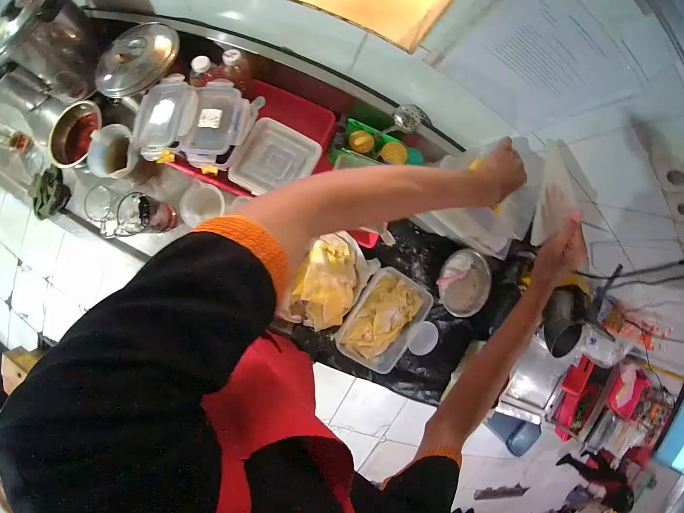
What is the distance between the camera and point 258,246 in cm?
20.9

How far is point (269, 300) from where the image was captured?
8.65 inches

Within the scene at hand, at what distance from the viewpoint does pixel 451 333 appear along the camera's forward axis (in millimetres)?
809

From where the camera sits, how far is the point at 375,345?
0.742 m

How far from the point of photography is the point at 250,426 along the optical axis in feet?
0.634

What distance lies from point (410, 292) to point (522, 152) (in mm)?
450

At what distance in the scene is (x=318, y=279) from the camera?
675mm

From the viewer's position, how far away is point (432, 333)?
2.449ft

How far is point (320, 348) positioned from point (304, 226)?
0.530m

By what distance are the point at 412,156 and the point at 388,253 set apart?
0.845ft

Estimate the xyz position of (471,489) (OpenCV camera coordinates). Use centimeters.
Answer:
(130.9, 218.2, 203.9)

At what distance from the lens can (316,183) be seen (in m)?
0.276

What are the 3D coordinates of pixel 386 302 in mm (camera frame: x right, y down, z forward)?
(112, 112, 737)

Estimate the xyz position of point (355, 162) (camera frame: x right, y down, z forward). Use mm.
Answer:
(30, -194, 602)

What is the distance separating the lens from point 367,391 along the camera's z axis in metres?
1.733
